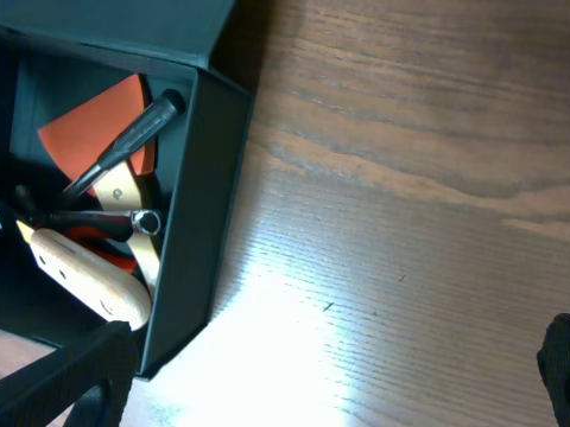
estimated depth of pixel (x=377, y=95) = 258 mm
pixel (x=491, y=171) vs pixel (x=10, y=397) farther = pixel (x=491, y=171)
depth at pixel (x=540, y=127) = 234 mm
pixel (x=409, y=216) depth (from camera) = 262 mm
